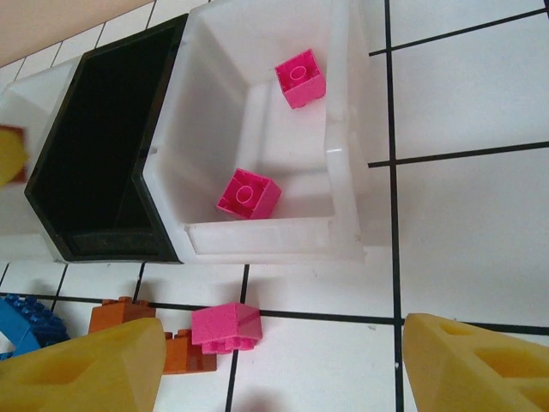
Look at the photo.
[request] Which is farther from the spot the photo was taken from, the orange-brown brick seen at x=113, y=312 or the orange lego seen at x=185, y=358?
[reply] orange-brown brick
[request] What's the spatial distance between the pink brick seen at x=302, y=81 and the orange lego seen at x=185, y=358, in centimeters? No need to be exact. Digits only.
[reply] 20
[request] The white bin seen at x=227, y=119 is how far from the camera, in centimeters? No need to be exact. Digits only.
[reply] 27
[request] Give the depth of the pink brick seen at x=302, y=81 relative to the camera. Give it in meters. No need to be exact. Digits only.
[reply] 0.25
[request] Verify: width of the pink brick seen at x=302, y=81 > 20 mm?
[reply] Yes
